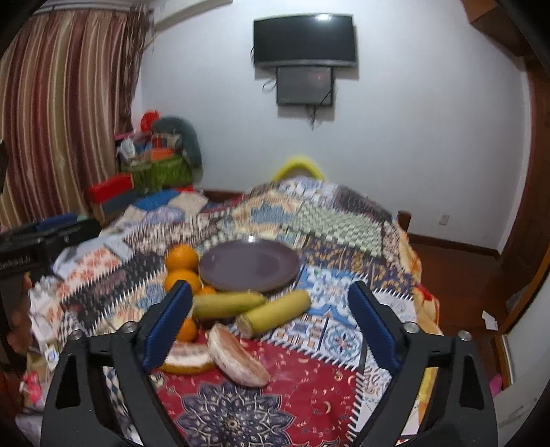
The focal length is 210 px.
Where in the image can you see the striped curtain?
[62, 102]

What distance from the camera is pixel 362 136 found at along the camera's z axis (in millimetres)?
1274

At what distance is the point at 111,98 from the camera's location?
4.206 ft

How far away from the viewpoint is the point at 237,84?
4.455ft

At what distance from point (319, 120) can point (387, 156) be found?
0.548m

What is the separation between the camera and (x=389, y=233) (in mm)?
574

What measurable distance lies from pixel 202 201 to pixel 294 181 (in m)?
0.577

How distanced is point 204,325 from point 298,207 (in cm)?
47.6

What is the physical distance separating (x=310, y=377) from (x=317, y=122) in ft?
4.868

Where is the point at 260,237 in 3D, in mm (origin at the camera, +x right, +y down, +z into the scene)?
(-19, 23, 494)

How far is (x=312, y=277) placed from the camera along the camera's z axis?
37.8cm

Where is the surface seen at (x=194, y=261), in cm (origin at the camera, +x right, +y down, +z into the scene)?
(-13.5, 6.1, 36.9)

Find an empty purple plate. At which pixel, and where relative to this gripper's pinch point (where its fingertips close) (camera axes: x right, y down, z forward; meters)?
(249, 264), offset (-0.040, 0.036, 0.286)

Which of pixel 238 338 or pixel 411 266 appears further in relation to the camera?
pixel 411 266

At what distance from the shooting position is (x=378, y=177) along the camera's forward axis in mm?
1370

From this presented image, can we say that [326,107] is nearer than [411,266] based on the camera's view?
No

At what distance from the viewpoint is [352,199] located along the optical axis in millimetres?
688

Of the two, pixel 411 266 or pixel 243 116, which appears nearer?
pixel 411 266

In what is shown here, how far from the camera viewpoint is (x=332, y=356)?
23.3 centimetres
